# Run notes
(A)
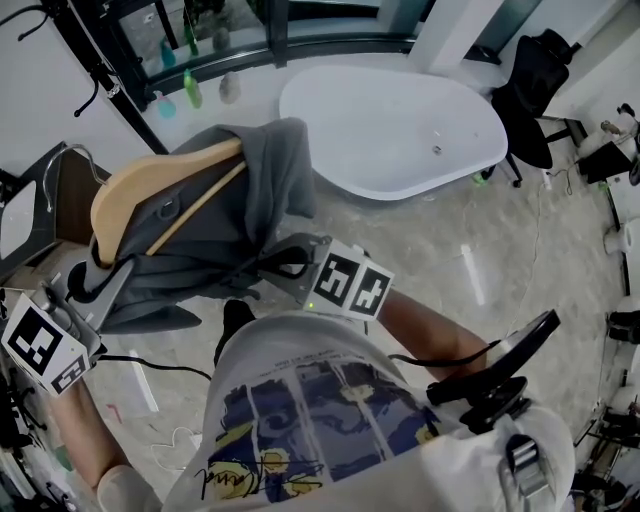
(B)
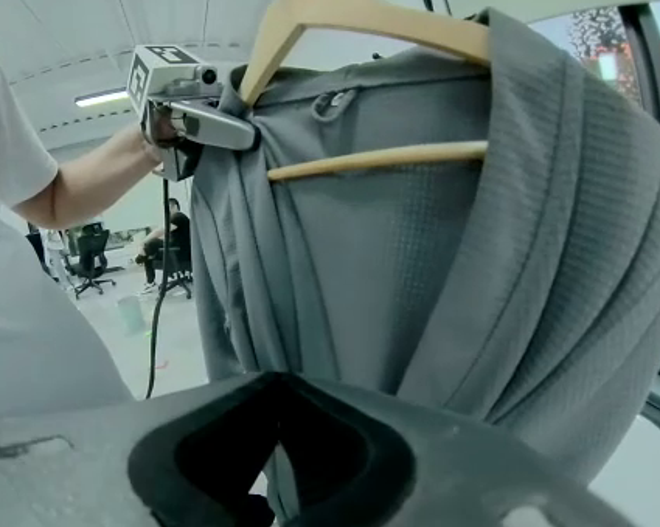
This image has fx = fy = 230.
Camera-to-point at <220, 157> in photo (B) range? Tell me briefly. It's roughly 0.21 m from the lens.
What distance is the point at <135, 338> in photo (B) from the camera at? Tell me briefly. Depth: 1.53 m.
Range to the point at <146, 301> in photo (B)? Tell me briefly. 2.09 m.
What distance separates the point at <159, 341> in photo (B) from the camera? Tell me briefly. 1.54 m, roughly.
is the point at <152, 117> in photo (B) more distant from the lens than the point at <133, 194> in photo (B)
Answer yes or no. No
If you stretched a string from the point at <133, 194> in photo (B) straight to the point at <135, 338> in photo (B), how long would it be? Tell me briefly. 2.65 m
